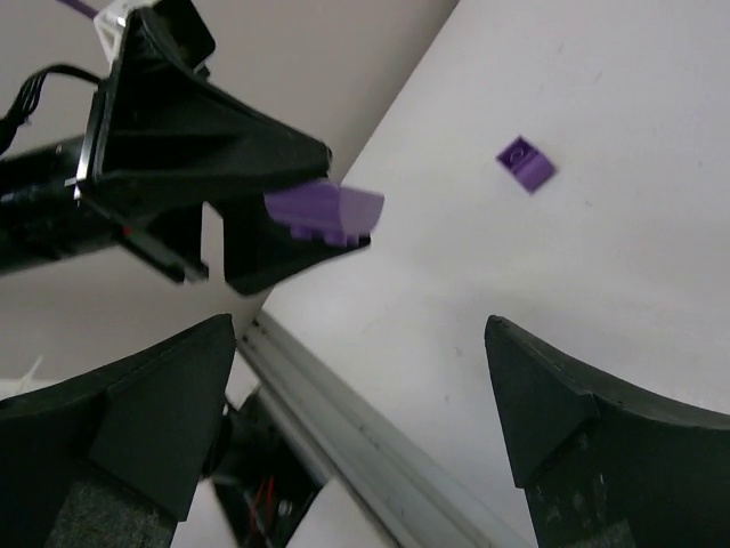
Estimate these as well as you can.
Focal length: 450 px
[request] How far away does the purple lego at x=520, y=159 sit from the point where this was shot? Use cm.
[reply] around 41.7cm
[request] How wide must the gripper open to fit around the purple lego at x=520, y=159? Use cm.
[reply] around 3.1cm
